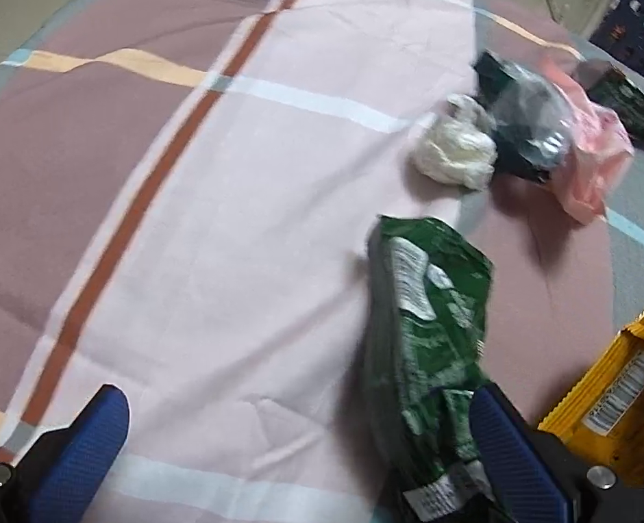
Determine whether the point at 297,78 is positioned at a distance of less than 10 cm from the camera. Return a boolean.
False
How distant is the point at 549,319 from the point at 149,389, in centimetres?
Roughly 19.5 cm.
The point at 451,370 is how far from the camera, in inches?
Roughly 5.3 in.
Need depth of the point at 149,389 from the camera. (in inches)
Roughly 5.8 in.
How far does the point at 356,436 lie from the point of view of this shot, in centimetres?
Roughly 15.6 cm.
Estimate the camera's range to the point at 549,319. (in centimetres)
Roughly 19.9 cm.
